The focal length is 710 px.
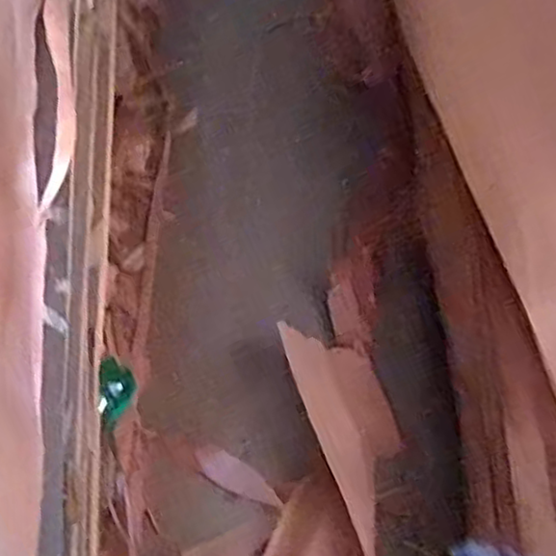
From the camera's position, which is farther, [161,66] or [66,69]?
[161,66]

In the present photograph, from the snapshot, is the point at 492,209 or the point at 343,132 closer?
the point at 492,209

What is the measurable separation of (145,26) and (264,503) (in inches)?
48.96

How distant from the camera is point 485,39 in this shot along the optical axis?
125.4cm

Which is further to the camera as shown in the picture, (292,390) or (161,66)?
(161,66)

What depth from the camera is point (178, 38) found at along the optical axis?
1911mm

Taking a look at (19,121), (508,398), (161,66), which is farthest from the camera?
(161,66)

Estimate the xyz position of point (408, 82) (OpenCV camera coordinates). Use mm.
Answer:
(260, -389, 1525)

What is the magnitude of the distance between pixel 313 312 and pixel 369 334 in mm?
134

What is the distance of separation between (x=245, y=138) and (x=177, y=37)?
0.430m

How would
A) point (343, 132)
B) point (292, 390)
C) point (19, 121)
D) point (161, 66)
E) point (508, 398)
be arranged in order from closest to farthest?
1. point (19, 121)
2. point (508, 398)
3. point (292, 390)
4. point (343, 132)
5. point (161, 66)

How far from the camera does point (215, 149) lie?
5.448 ft

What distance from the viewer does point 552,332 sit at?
3.608 ft

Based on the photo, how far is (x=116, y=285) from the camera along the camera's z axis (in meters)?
1.497

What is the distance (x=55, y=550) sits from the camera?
577mm

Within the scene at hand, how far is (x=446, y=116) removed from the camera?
1285 mm

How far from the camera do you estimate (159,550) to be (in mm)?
1237

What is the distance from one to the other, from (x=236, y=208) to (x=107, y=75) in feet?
1.892

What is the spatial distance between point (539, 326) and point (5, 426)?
0.821 m

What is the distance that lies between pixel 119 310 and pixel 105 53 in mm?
556

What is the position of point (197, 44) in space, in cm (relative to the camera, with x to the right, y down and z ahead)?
(-21.5, -59.3, 191.9)

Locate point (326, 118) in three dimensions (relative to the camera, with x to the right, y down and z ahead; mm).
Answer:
(102, -345, 1634)

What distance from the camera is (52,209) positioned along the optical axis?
0.693 meters
